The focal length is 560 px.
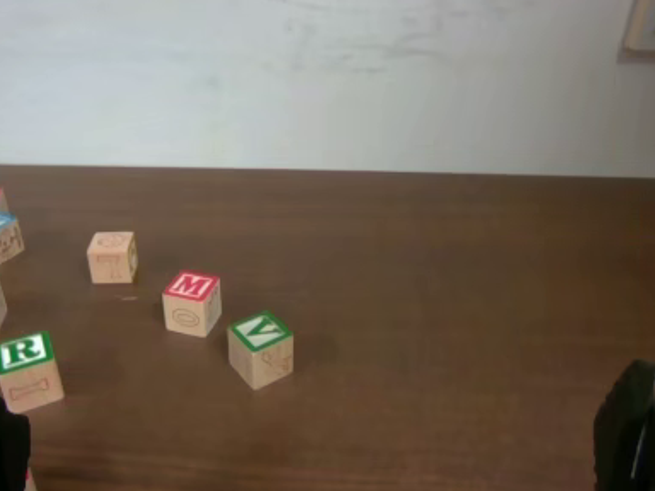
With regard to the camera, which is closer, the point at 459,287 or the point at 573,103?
the point at 459,287

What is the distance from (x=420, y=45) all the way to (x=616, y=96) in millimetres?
220

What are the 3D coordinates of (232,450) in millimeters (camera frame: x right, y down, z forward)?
(-51, 110, 297)

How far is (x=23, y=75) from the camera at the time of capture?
0.557 m

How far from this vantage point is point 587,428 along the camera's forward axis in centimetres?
32.7

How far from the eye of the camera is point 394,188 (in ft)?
1.954

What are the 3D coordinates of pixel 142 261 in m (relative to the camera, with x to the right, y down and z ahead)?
(-0.154, 0.013, 0.449)

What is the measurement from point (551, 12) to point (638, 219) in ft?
0.722

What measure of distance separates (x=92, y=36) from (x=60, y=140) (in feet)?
0.413

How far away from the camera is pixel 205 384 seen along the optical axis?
1.105 ft

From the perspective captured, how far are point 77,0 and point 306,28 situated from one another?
0.755 feet

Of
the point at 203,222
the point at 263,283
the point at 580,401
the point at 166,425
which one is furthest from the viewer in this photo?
the point at 203,222

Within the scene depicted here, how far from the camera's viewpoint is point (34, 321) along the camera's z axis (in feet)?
1.238

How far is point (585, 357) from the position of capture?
1.246 feet

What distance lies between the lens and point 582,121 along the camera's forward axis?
2.023 feet

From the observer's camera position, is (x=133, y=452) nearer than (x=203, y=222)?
Yes

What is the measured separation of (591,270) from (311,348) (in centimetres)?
25.6

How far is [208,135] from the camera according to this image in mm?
601

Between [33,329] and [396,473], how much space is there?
0.843 ft

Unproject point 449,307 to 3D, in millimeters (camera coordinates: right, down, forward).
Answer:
(89, 46, 419)

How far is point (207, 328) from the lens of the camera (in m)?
0.372

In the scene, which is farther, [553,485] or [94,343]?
[94,343]

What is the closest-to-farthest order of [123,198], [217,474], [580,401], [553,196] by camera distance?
[217,474] < [580,401] < [123,198] < [553,196]
